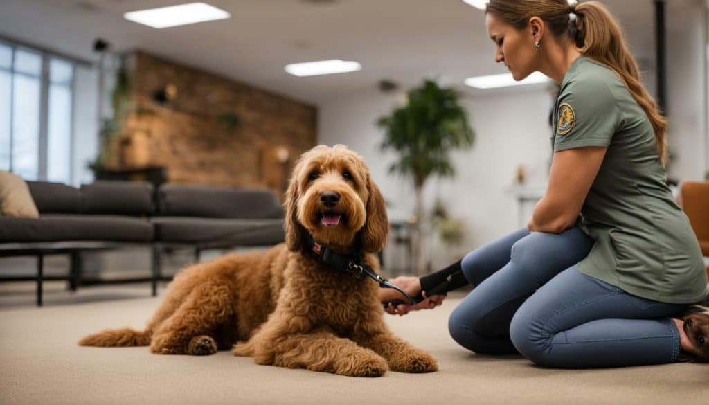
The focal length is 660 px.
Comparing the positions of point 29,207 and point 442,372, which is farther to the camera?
point 29,207

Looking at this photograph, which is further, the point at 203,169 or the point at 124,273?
the point at 203,169

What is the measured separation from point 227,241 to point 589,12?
419cm

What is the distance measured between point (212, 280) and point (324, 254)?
1.75 feet

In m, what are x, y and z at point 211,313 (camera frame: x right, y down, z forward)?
(-0.51, 0.40, 2.35)

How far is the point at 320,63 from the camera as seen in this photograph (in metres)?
10.1

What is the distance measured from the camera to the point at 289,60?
385 inches

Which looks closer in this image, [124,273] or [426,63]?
[124,273]

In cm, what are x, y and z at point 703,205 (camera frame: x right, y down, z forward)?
(222, 2, 421)

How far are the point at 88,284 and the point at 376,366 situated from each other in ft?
13.4

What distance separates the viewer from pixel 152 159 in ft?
29.9

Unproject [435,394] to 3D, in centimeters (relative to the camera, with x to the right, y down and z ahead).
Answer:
(20, 48, 166)

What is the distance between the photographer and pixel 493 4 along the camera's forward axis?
2.17m

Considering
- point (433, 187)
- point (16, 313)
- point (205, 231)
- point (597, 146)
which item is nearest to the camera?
point (597, 146)

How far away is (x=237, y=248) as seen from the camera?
6082mm

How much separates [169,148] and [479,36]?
4562mm

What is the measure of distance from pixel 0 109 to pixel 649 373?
8963 mm

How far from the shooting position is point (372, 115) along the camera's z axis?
12445 millimetres

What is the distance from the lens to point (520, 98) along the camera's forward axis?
1147cm

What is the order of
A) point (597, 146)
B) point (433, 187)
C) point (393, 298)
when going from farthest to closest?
1. point (433, 187)
2. point (393, 298)
3. point (597, 146)

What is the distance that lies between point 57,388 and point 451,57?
846cm

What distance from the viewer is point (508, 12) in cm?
212

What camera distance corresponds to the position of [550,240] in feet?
6.88
